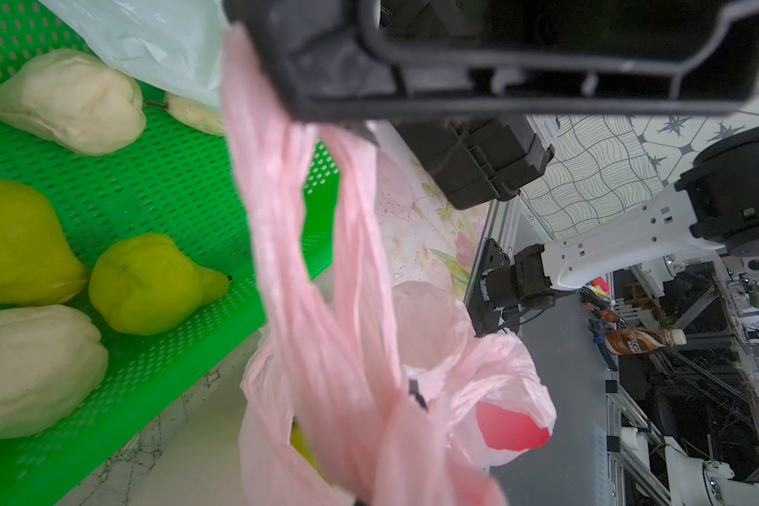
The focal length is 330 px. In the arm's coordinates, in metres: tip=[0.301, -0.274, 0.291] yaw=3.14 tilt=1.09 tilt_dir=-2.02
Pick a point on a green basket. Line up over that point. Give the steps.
Green basket: pixel (161, 187)
Going straight down, the gripper lands at: (201, 408)
Offset right in the picture ≈ -0.076 m
Offset up in the picture ≈ 0.172 m
Picture right, in the arm's axes = (cos(yaw), sin(yaw)) = (cos(3.14), sin(3.14)) = (-1.000, 0.002)
Picture up, in the arm's axes = (-sin(yaw), cos(yaw)) = (-0.002, -1.000)
Move = offset right · picture right + offset up · picture up = -0.076 · (-1.000, 0.002) + 0.172 · (-0.002, -1.000) = (0.076, -0.172) m
New position = tip + move = (0.301, -0.274) + (0.076, -0.172) = (0.377, -0.446) m
Distance to move = √(0.076² + (-0.172)²) = 0.188 m
Lined up already (within 0.02 m)? 0.188 ≥ 0.02, so no
